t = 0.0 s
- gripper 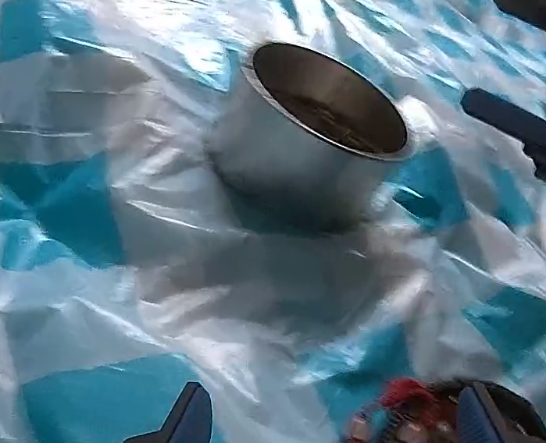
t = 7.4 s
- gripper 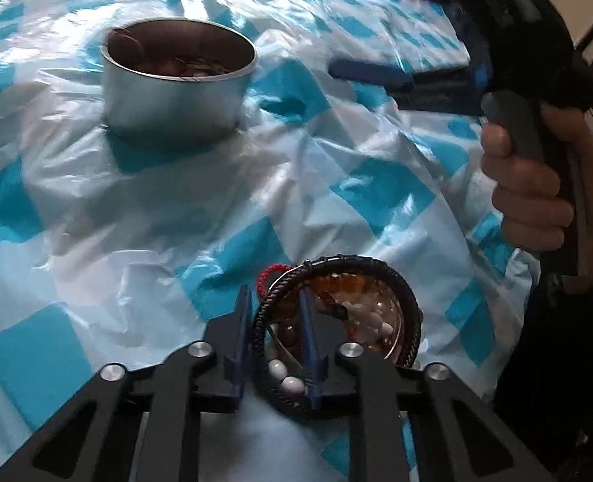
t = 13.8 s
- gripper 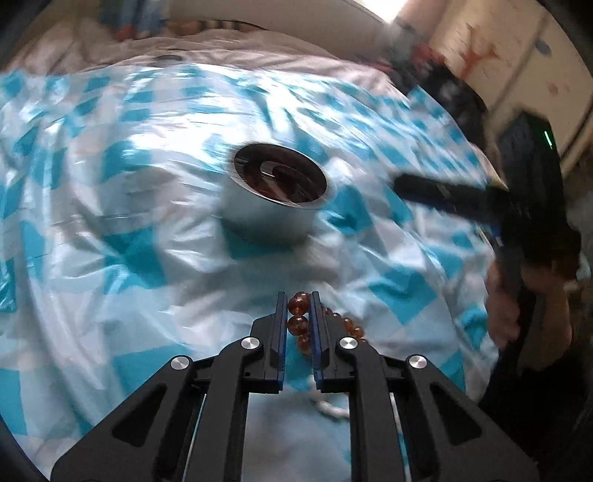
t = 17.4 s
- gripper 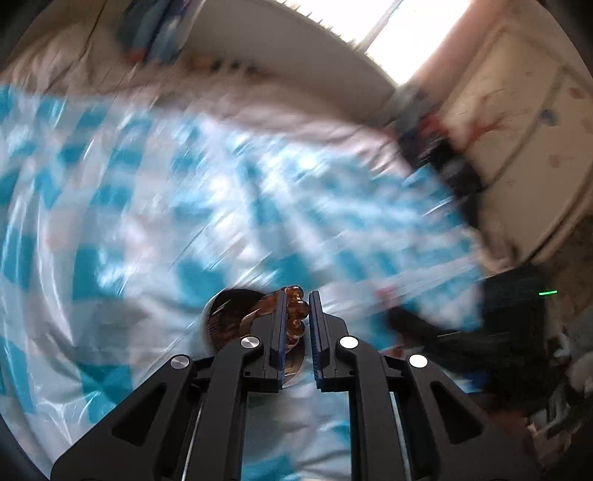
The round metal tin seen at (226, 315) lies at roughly 0.19 metres from the camera.
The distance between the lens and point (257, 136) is 0.55 metres.
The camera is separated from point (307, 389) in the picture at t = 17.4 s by 0.19 metres.
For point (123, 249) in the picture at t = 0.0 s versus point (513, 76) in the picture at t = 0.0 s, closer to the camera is point (123, 249) in the picture at t = 0.0 s.
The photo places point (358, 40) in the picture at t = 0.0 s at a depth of 0.38 metres.
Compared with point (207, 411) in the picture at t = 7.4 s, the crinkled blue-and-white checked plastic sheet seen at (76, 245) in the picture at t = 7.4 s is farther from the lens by 0.04 metres.
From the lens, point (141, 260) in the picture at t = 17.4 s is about 0.19 metres away.
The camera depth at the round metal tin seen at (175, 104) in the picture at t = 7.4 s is 0.12 metres.
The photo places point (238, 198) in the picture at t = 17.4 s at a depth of 0.34 metres.
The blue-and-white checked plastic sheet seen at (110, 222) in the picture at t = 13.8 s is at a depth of 0.14 metres.
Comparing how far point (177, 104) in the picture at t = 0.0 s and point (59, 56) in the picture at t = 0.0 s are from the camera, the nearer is point (59, 56) in the picture at t = 0.0 s.
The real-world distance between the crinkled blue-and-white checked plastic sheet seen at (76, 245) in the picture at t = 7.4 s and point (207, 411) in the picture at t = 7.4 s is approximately 0.10 metres.
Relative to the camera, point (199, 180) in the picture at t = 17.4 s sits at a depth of 0.32 metres.
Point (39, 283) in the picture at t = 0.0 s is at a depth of 0.16 metres.
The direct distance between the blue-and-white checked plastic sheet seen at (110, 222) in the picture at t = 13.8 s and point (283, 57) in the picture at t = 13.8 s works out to 0.74 metres.
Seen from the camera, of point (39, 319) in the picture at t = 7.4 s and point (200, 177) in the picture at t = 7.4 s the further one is point (200, 177) in the picture at t = 7.4 s.
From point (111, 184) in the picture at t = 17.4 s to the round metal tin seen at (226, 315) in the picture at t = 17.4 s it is 0.23 metres.
